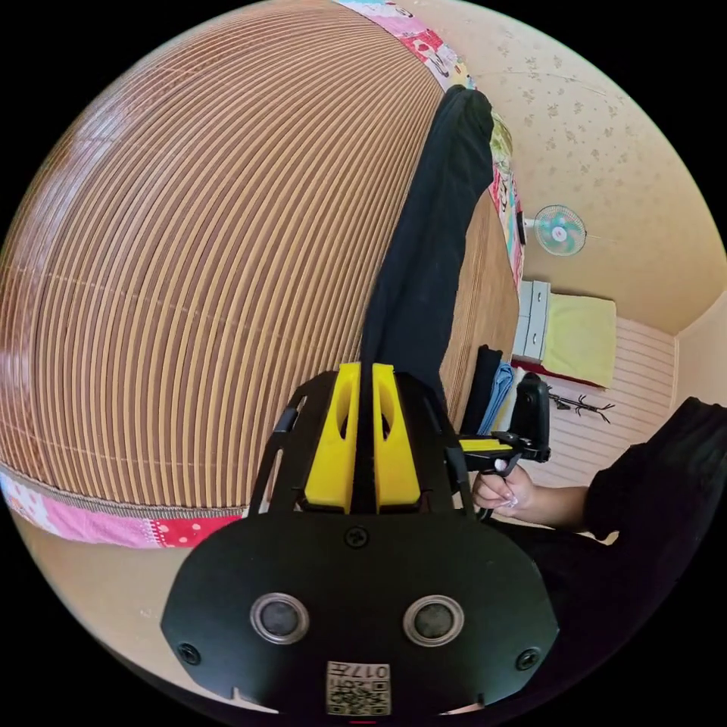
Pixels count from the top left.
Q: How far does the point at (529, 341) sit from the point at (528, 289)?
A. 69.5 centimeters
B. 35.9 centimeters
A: A. 69.5 centimeters
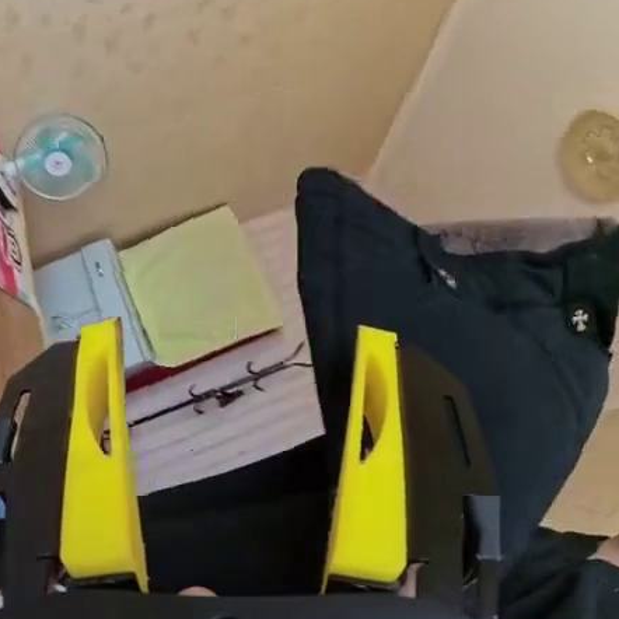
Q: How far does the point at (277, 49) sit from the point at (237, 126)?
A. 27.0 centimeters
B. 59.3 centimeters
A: B. 59.3 centimeters
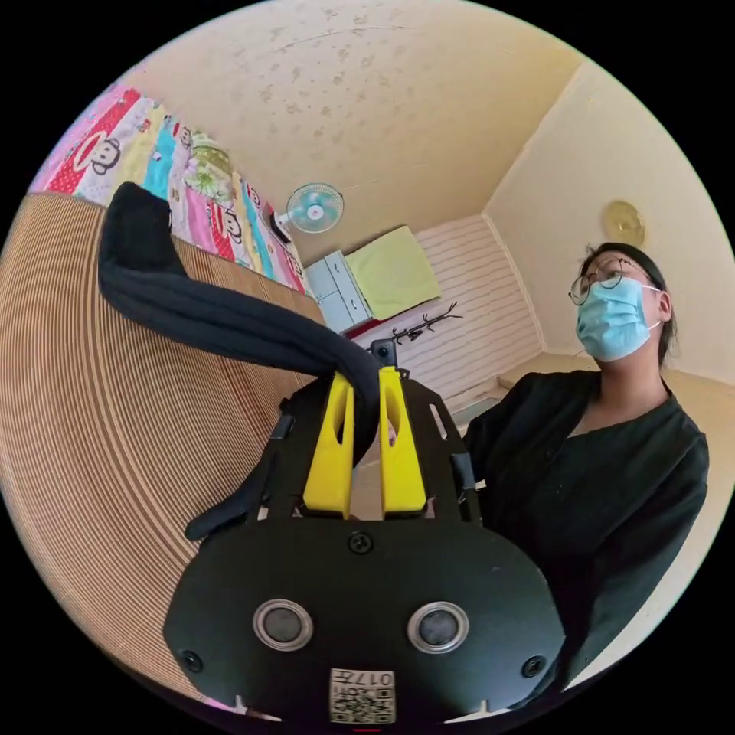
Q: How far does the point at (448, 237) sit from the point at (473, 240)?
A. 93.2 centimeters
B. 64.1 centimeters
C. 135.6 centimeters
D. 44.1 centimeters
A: D. 44.1 centimeters
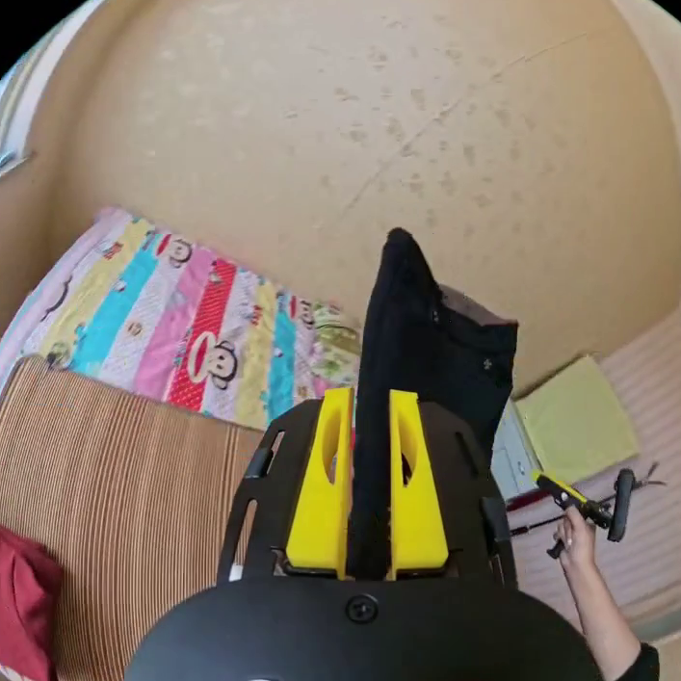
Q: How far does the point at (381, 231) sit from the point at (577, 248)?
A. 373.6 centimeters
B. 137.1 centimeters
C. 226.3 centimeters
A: B. 137.1 centimeters
